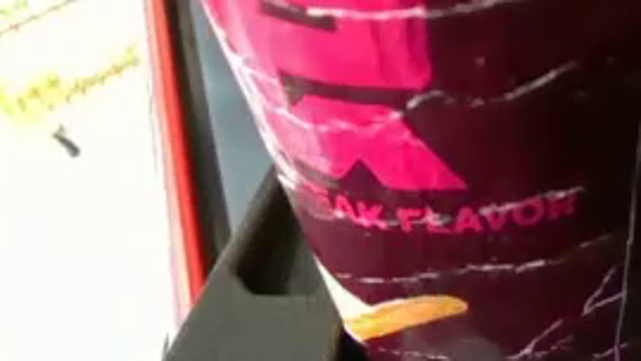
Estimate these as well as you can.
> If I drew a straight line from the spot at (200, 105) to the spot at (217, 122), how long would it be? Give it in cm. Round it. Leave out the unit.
1
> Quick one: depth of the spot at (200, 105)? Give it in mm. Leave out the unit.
262
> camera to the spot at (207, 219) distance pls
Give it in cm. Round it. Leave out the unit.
23
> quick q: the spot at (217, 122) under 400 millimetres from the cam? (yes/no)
yes
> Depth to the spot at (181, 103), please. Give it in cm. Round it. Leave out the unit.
26
